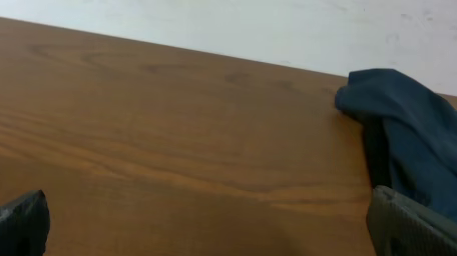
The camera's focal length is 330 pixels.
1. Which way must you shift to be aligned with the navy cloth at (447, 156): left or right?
right
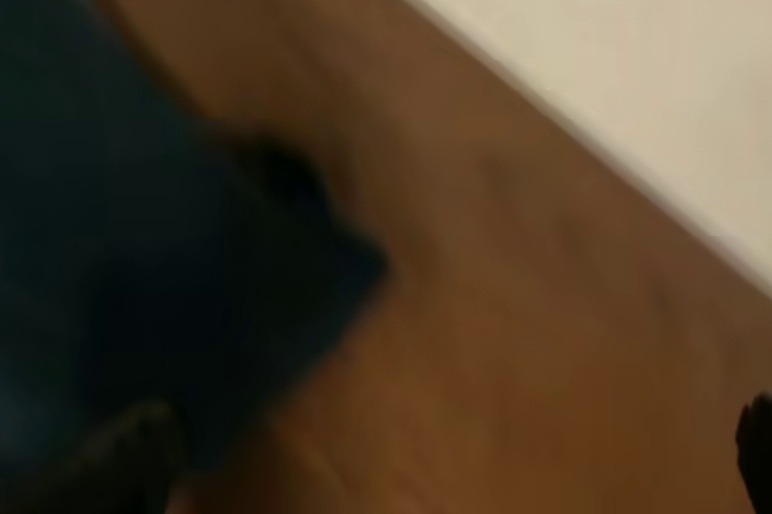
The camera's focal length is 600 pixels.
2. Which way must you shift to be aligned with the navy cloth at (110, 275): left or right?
left
